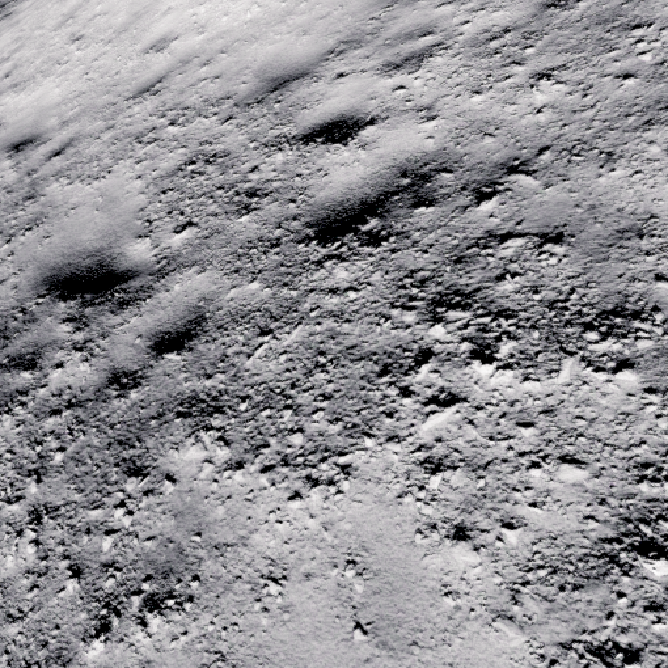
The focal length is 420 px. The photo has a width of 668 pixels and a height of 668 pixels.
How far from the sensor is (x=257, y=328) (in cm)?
254

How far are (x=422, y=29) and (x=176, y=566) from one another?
4287 millimetres

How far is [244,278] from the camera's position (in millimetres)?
2827

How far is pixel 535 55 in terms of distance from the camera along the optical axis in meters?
2.88

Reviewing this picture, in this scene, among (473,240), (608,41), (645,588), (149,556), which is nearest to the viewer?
(645,588)

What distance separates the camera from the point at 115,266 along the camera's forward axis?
3499mm

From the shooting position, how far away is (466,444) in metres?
1.76

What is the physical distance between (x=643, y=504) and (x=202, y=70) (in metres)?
5.60

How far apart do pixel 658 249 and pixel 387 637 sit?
2.02 metres

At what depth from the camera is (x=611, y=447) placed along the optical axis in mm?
1577

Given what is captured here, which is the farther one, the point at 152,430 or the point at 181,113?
the point at 181,113

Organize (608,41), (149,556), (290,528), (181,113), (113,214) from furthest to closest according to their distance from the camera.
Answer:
(181,113) → (113,214) → (608,41) → (149,556) → (290,528)

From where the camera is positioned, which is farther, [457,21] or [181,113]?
[181,113]

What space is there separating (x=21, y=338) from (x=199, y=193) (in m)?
1.84

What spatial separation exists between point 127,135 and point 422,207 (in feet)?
12.5

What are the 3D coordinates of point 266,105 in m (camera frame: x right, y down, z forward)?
(-0.62, -2.13, 3.88)

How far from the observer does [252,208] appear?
3211 millimetres

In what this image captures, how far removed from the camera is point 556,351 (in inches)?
71.6

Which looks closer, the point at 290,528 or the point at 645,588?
the point at 645,588

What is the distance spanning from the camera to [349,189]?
2920mm

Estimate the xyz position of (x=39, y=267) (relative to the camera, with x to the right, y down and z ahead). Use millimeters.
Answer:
(-2691, -611, 3934)

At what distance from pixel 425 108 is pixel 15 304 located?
3817 millimetres

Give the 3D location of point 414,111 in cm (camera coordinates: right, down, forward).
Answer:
(60, -165, 306)
